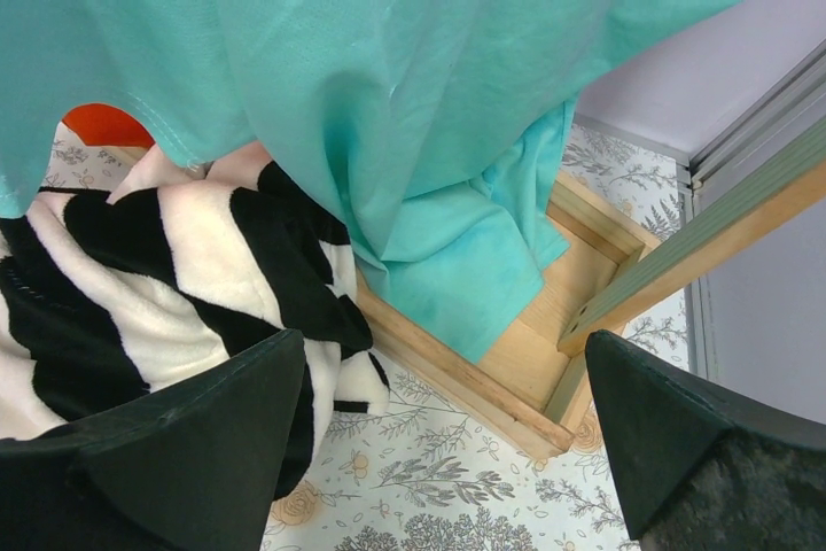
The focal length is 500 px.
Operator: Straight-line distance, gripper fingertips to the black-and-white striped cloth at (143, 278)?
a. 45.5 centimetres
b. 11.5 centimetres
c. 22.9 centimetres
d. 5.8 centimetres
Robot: c
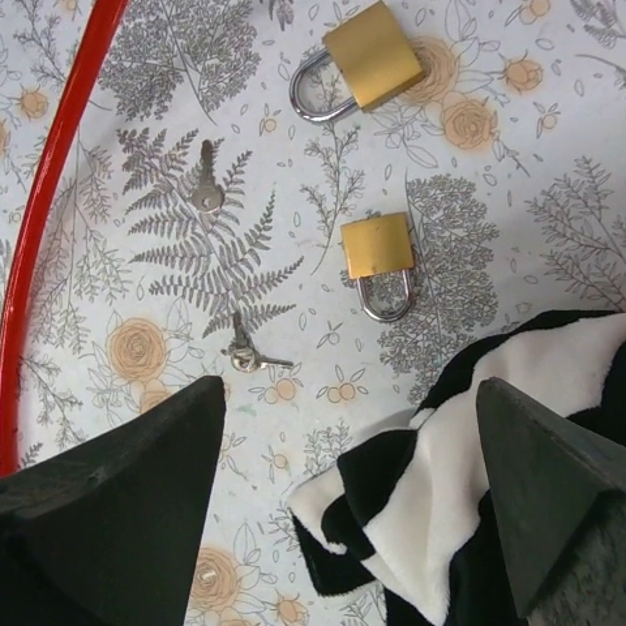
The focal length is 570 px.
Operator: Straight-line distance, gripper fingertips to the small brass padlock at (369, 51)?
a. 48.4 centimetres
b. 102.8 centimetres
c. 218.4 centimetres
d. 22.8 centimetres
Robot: d
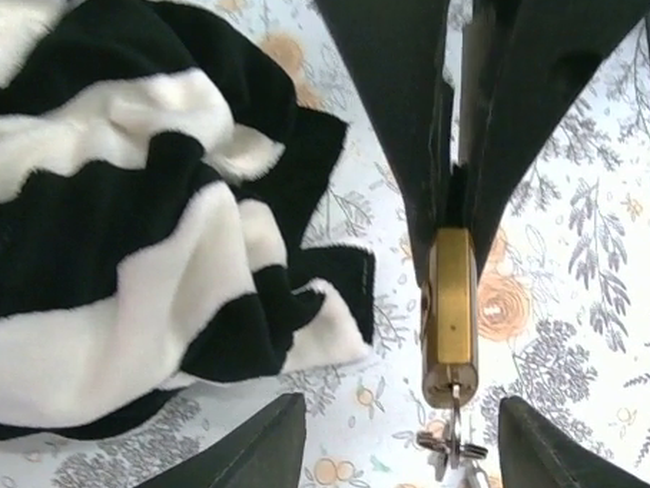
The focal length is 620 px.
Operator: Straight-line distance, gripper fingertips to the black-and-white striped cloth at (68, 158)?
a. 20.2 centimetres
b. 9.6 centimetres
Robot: a
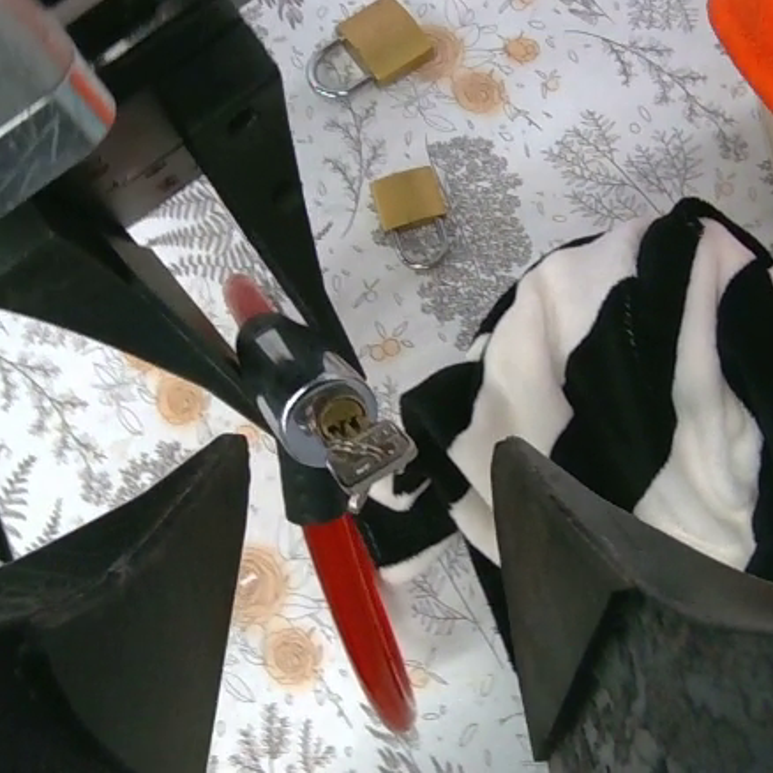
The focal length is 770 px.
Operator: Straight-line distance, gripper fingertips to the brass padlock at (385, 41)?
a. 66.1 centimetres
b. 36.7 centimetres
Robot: b
